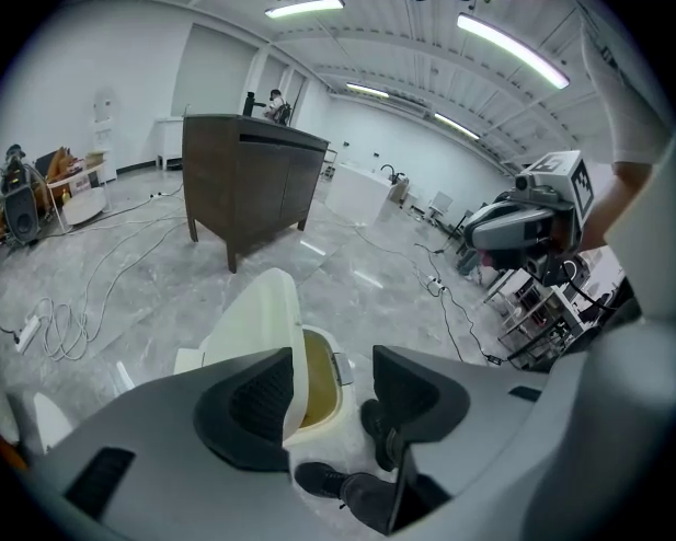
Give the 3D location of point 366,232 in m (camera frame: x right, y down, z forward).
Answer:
(0.335, -0.445, 1.902)

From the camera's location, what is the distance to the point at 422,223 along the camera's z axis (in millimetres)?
3621

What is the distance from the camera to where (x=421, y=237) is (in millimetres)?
2686

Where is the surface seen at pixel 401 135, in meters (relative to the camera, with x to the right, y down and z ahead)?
(1.939, -4.065, 3.974)

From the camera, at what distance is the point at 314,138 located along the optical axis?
2.683 feet

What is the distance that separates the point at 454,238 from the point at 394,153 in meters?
3.083

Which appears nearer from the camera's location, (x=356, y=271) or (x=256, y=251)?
(x=256, y=251)

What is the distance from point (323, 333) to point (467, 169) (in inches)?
236.86

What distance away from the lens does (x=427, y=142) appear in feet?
12.505

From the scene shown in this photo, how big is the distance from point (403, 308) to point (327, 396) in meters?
0.995

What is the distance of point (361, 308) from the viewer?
99.3cm

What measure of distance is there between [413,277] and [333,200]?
1.349m

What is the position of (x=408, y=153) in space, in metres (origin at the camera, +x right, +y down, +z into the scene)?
(2.146, -3.531, 4.187)

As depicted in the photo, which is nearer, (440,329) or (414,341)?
(414,341)

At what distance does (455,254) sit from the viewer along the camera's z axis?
281.4cm

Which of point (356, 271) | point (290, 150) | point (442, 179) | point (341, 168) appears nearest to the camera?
point (290, 150)

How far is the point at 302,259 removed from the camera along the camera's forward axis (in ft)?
3.756

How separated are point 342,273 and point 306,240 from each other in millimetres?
428

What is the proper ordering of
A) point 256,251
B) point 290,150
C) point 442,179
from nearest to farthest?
point 290,150, point 256,251, point 442,179

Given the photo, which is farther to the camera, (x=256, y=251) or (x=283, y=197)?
(x=256, y=251)

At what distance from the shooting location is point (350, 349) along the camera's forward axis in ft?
2.500

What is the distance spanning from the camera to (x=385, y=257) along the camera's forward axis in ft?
5.221

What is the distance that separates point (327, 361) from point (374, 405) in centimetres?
46.2
